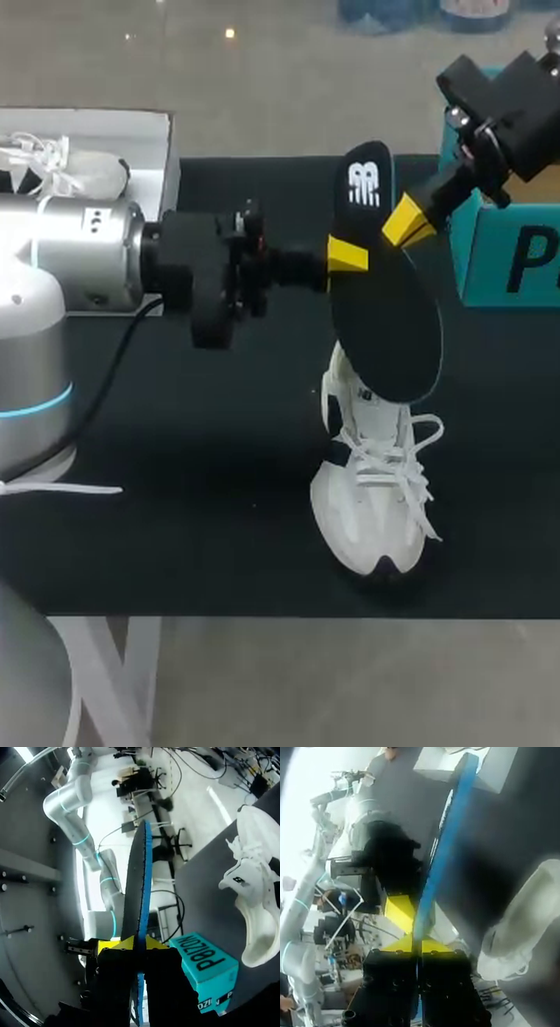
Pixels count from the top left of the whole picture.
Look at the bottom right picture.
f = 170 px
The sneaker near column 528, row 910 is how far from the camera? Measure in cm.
22.2 cm
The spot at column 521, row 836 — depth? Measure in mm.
316 mm
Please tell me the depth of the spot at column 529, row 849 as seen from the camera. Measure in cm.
30.1 cm
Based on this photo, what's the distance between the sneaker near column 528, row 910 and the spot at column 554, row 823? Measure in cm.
19.6 cm
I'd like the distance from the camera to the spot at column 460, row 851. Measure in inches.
18.7 in
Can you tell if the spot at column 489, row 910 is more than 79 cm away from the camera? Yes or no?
No
